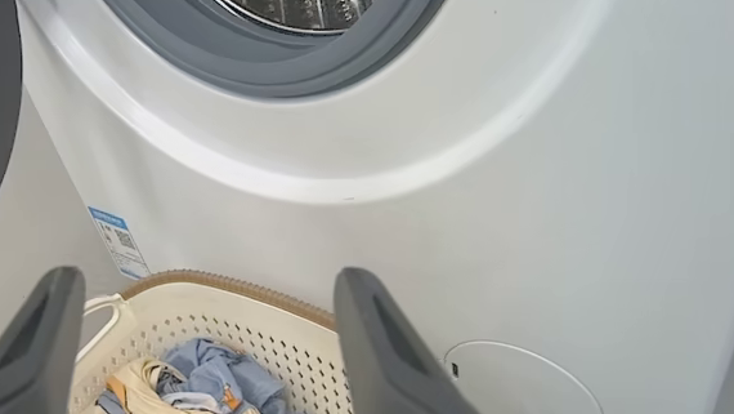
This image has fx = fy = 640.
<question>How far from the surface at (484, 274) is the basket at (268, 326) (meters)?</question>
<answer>Around 0.183 m.</answer>
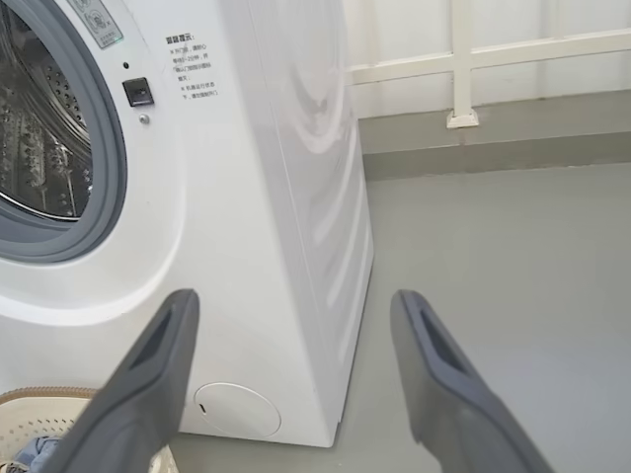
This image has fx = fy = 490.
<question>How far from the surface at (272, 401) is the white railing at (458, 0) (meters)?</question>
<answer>Around 0.822 m.</answer>
